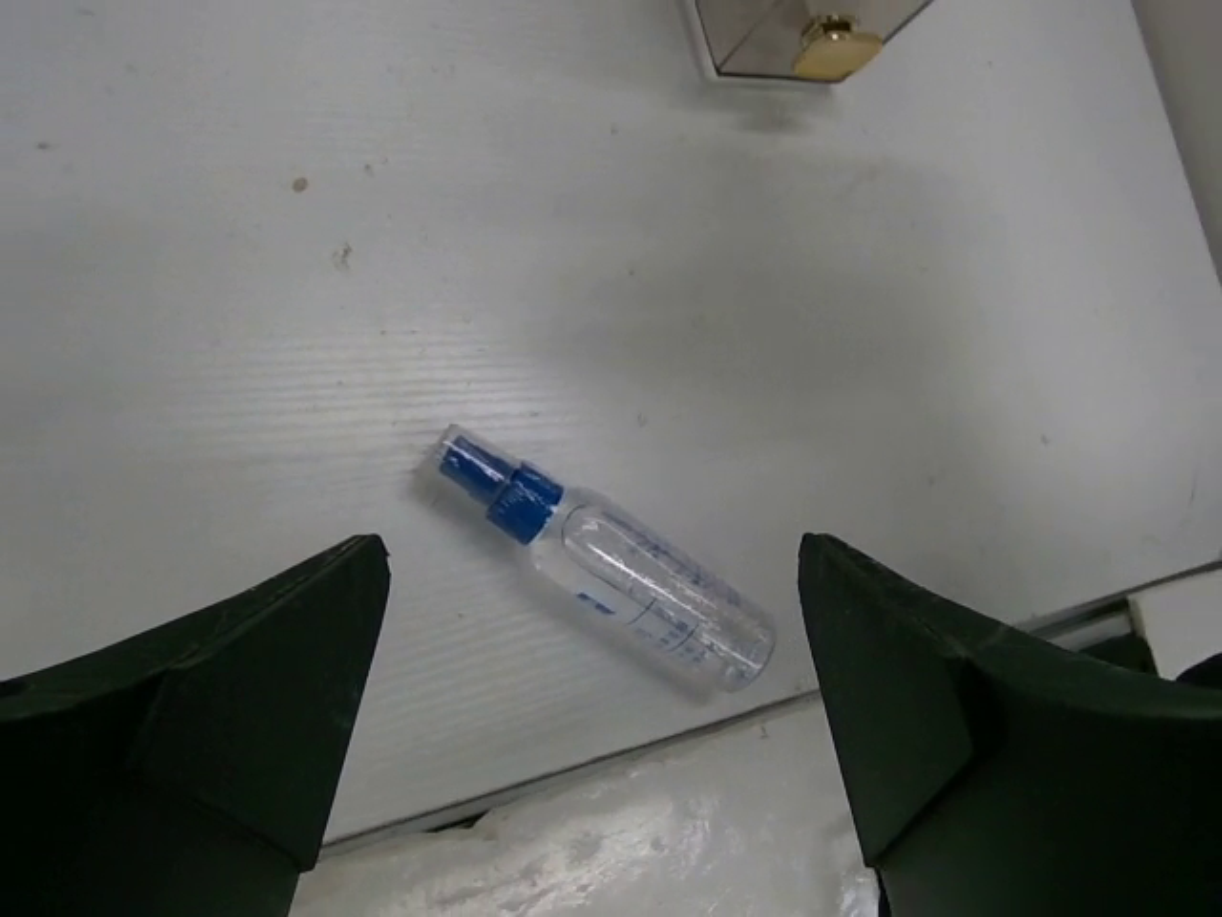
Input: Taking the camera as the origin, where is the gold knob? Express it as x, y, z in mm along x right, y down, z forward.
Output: (96, -184, 327)
